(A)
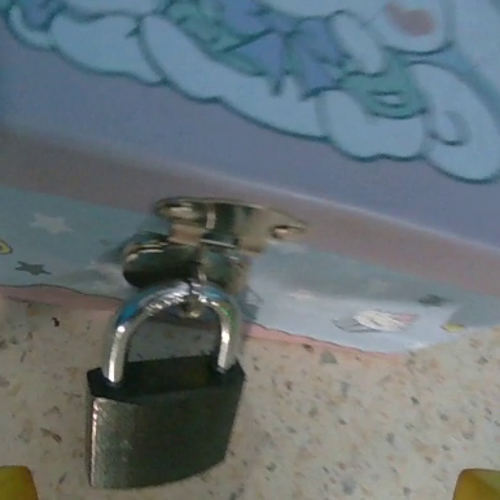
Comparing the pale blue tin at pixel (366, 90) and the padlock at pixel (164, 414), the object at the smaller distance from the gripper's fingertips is the padlock.
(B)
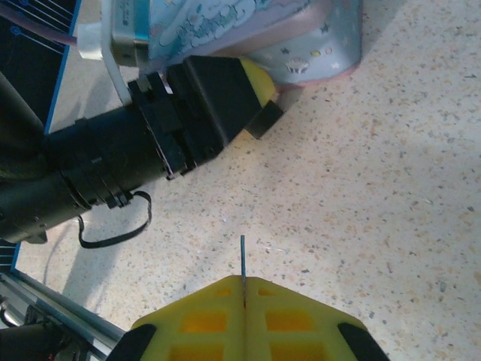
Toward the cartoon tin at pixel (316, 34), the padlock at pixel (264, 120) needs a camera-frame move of 1.0 inches to the right, 1.6 inches up and 2.2 inches back.
